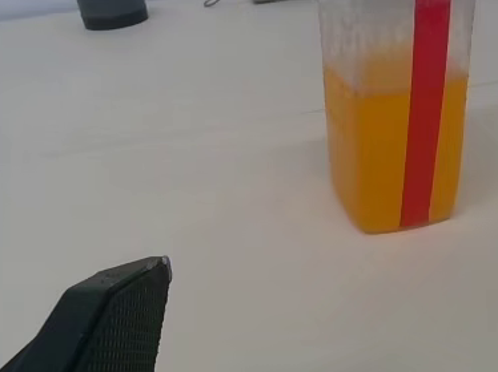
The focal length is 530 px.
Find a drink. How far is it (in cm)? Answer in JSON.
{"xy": [392, 148], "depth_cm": 19.1}
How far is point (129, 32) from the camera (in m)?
0.50
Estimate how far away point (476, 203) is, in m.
0.22
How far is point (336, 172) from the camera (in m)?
0.23
